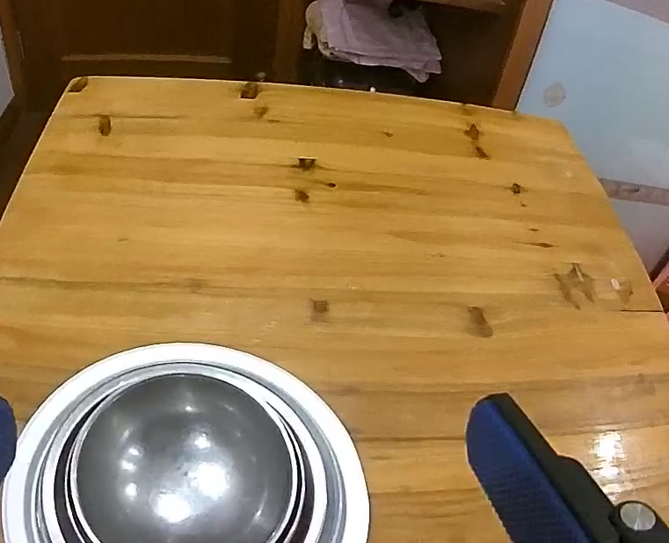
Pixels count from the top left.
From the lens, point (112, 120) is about 547 mm away.
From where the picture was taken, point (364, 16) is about 1202 mm away.
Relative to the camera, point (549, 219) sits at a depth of 561 mm.
